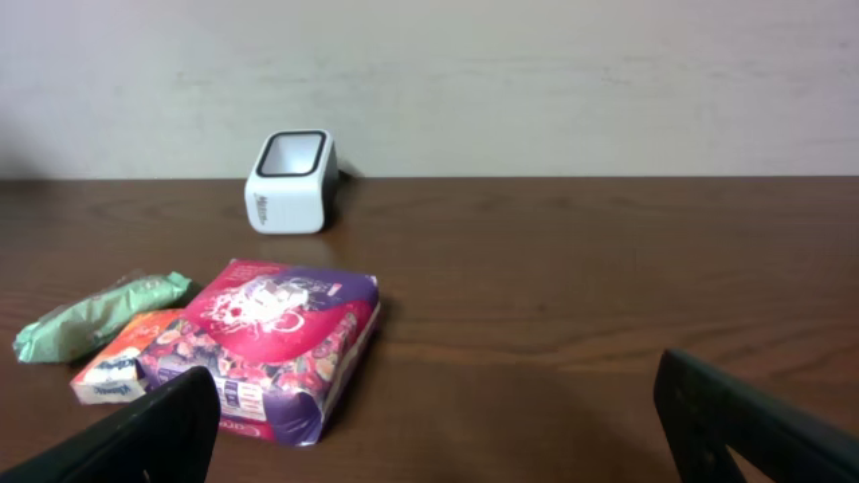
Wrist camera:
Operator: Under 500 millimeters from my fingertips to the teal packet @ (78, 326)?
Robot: Yep.
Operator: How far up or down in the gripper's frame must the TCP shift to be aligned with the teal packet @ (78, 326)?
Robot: 124 millimeters down.
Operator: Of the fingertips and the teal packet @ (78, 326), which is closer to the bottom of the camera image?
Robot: The fingertips.
